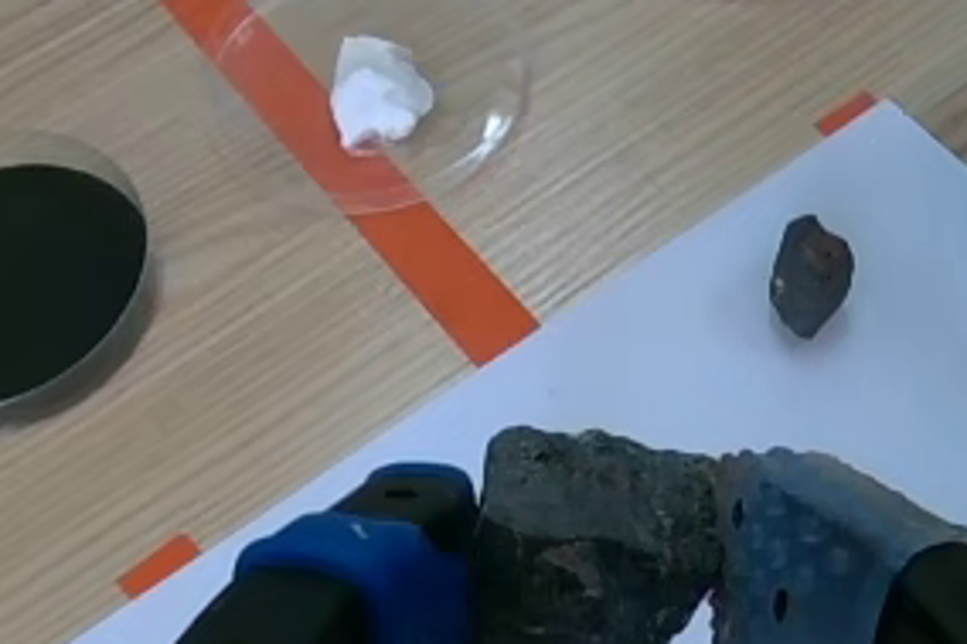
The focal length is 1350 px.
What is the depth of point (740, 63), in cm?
36.7
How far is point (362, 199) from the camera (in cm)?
35.5
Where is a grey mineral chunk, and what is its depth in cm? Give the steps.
Pixel: (597, 550)
Edges: (474, 546), (718, 577)
Apparent span = √((718 - 474)² + (577 - 546)²) = 246 px
Physical span ≈ 2.4 cm
Depth = focal length × physical span / apparent span = 1350 × 2.4 / 246 = 13.2 cm
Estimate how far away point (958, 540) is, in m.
0.111
